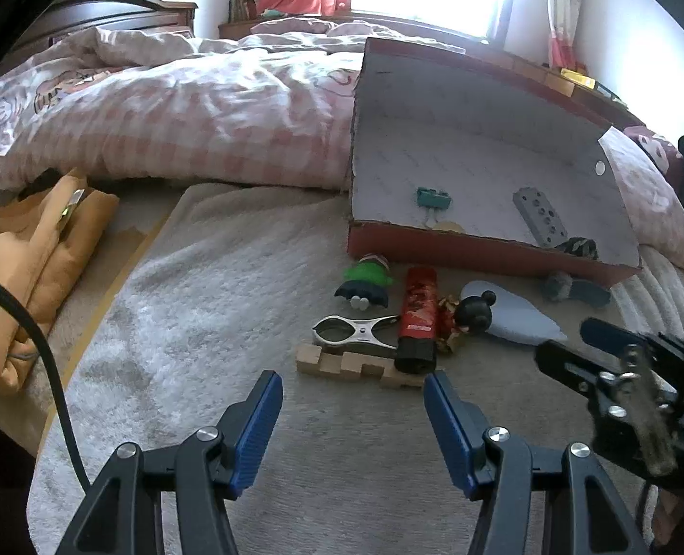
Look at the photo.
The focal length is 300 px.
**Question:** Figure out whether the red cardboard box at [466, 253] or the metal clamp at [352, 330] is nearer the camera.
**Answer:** the metal clamp

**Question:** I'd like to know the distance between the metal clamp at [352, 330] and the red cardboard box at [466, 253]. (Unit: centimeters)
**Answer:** 9.2cm

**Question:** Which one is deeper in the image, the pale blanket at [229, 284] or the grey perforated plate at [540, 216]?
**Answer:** the grey perforated plate

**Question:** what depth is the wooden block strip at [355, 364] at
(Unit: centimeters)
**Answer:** 14.2cm

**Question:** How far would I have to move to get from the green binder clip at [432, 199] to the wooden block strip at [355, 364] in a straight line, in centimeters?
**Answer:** 14.6cm

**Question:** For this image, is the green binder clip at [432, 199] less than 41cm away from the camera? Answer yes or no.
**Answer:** yes

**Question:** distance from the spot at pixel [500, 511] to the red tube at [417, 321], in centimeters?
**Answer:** 11.3cm

